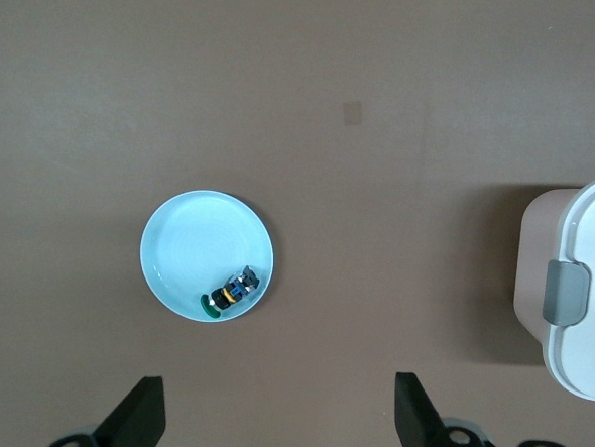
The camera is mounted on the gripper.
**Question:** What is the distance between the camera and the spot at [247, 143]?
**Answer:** 0.530 m

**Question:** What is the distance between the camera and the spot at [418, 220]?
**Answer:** 0.527 m

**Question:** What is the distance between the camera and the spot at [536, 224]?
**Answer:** 0.454 m

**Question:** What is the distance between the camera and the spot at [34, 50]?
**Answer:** 0.536 m

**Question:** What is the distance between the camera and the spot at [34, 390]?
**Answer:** 0.605 m

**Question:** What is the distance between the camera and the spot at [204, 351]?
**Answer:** 0.576 m

